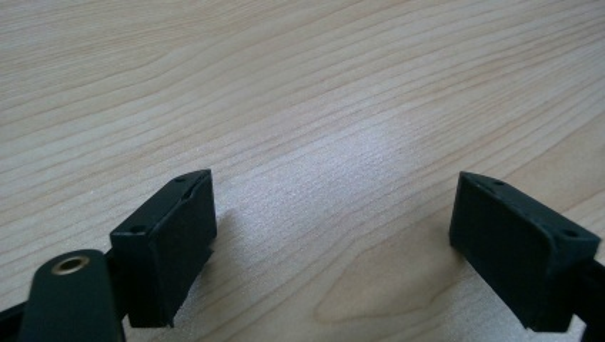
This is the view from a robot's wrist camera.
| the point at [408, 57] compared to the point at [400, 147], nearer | The point at [400, 147] |
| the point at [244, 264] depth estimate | 101 millimeters |
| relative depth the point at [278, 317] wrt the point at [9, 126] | -33 millimeters |
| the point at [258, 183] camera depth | 115 millimeters |
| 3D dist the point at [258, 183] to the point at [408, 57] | 92 millimeters |
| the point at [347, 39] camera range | 150 millimeters |
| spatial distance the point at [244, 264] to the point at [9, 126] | 116 millimeters |
